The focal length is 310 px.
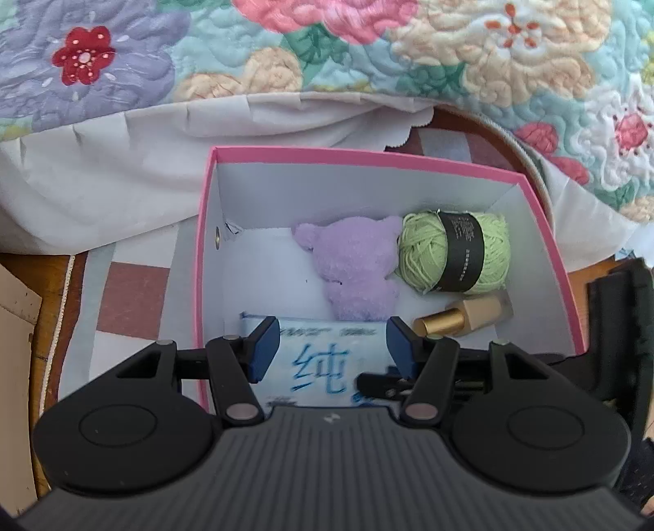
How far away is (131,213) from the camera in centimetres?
23.3

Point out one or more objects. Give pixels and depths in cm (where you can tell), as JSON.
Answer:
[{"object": "green yarn ball", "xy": [454, 253], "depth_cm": 23.7}, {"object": "blue wet wipes pack", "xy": [327, 364]}, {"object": "pink-rimmed white box", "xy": [544, 229], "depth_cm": 23.1}, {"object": "purple plush toy", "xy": [352, 262], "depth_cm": 25.4}, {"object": "gold-capped beige bottle", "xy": [462, 319], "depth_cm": 25.8}, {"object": "checked cloth", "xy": [127, 302], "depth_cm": 22.6}]

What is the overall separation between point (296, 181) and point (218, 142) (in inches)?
3.27

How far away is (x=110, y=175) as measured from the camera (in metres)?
0.201

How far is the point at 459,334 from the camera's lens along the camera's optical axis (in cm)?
26.5

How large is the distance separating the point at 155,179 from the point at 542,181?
1.217 ft

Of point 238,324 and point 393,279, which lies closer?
point 238,324

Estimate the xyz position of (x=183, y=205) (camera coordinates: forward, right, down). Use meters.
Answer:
(0.258, -0.135, -0.043)

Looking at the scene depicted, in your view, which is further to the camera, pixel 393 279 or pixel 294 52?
pixel 393 279

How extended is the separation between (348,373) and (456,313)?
117 millimetres

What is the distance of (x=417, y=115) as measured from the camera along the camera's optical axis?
0.274 meters

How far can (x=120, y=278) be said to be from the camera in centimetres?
23.4

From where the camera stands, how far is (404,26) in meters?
0.166

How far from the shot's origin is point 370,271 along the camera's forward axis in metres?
0.253

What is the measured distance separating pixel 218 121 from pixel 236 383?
0.717ft

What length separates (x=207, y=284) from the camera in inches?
6.63

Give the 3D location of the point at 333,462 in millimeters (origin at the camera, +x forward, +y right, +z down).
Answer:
(46, 1, 39)
